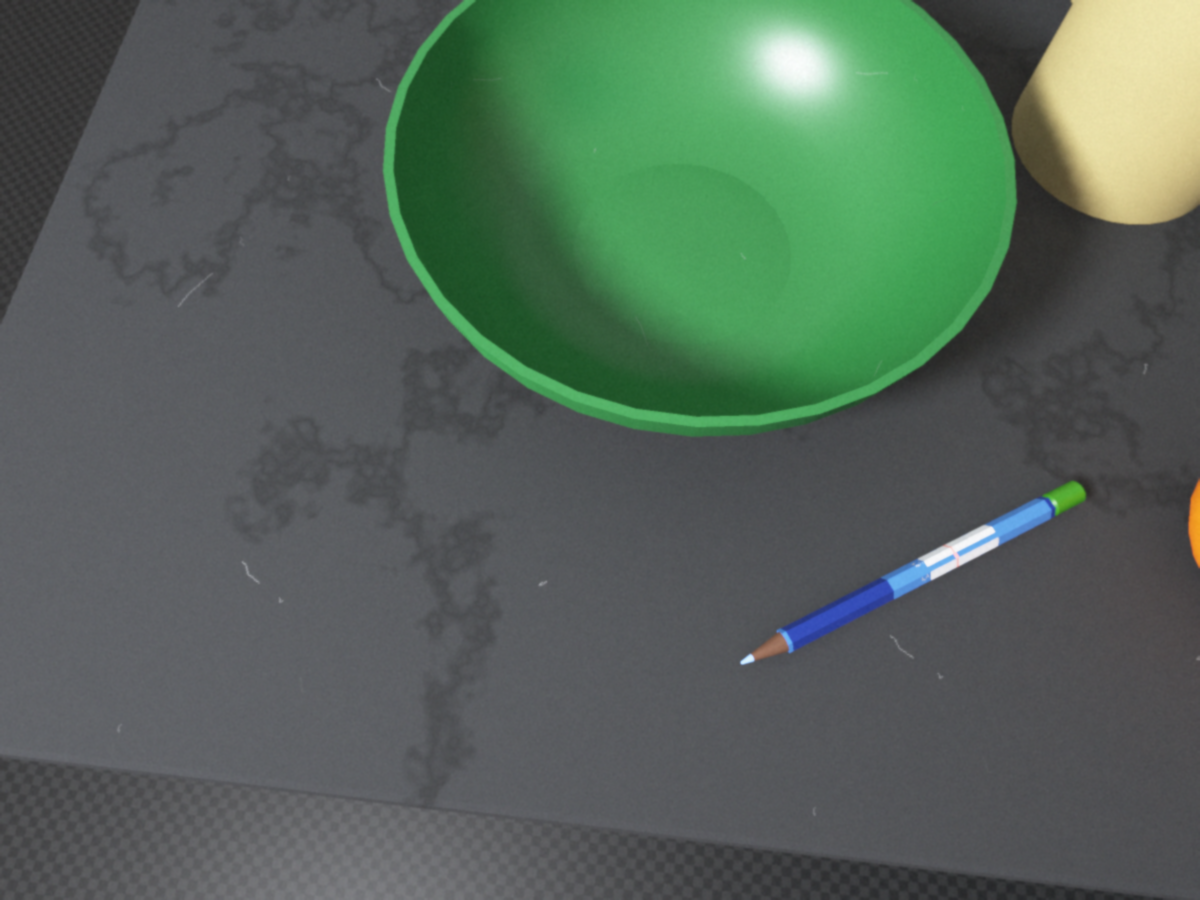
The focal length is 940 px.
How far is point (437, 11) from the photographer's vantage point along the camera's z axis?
0.391m

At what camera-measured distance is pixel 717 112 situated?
14.07 inches

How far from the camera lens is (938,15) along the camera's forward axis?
0.394m

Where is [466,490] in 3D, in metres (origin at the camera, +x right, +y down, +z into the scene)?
(-0.043, 0.013, 0.305)

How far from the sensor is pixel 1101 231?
351 mm

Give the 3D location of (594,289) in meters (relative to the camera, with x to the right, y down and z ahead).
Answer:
(-0.002, -0.057, 0.332)

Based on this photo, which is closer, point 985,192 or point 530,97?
point 985,192

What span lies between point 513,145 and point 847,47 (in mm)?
124

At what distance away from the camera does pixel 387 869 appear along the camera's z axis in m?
1.032

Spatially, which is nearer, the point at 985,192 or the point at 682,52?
the point at 985,192

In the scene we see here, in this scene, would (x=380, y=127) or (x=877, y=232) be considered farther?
(x=380, y=127)

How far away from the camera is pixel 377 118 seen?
1.205ft

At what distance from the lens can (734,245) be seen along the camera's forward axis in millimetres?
341

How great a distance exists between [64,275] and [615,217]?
7.80 inches

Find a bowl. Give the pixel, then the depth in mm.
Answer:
[700,200], 348 mm

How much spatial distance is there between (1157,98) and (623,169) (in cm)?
17.8

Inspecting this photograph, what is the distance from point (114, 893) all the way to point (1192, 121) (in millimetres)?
1168

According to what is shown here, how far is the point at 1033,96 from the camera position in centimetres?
35.2
